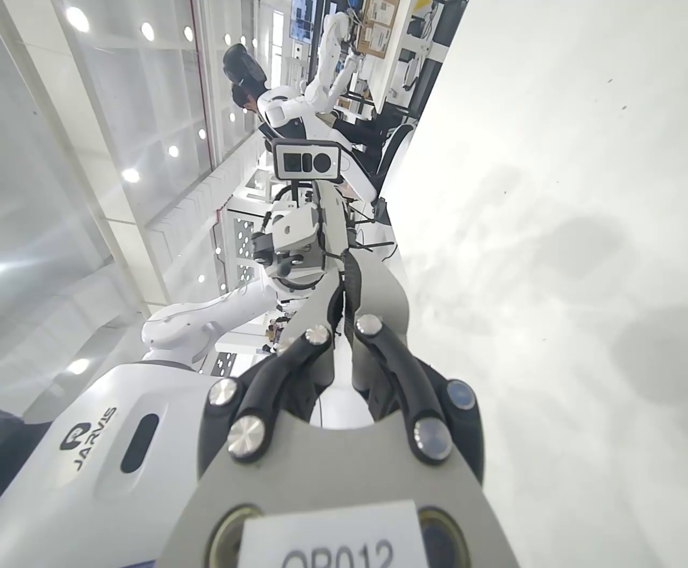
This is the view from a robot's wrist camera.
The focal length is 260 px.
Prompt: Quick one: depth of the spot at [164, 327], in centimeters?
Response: Maybe 48.5cm.

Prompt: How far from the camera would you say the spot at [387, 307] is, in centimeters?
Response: Roughly 10.1cm.

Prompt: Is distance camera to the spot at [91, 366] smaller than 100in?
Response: nope

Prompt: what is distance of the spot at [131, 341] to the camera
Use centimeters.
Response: 403.0cm or so.

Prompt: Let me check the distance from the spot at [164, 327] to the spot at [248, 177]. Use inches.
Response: Somewhere around 237.8in.

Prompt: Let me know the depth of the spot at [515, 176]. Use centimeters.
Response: Depth: 23.3cm.

